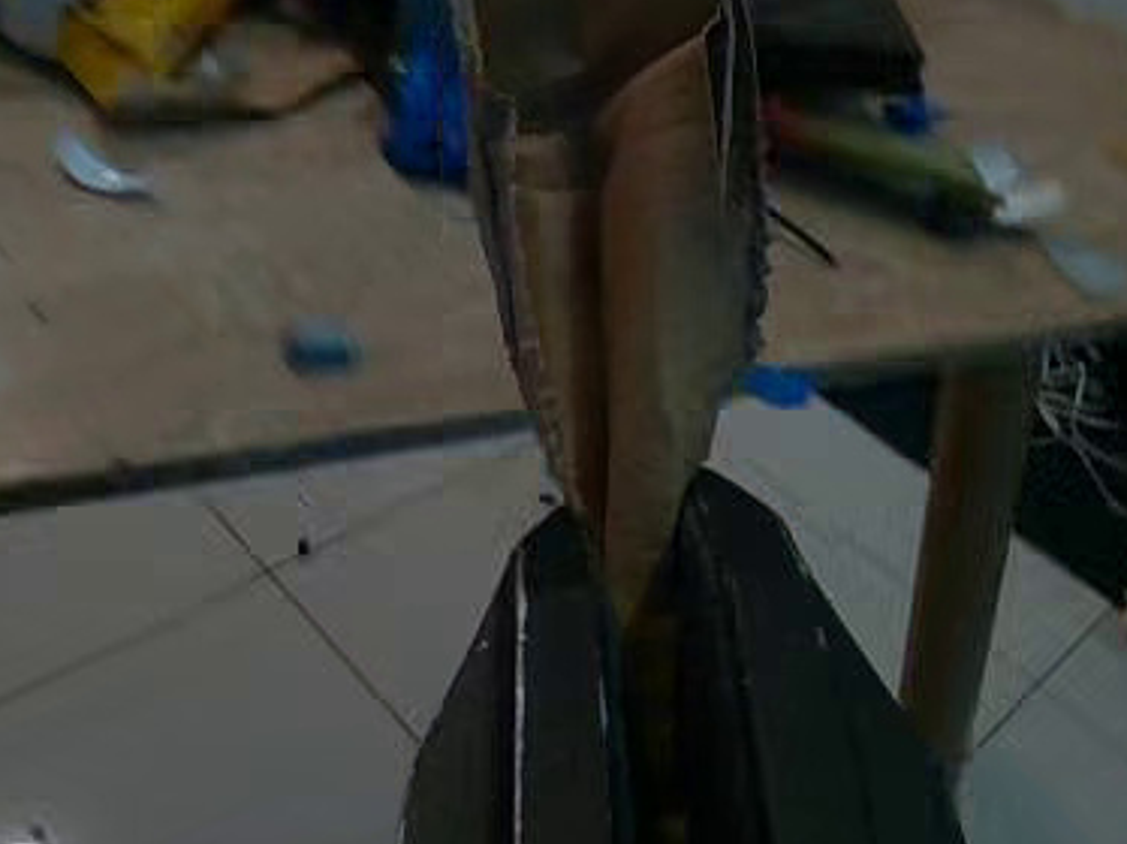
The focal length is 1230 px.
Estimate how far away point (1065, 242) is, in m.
0.500
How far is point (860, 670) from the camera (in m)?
0.080
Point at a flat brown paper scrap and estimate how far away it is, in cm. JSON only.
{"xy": [613, 149], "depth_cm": 10.9}
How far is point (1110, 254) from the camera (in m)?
0.501
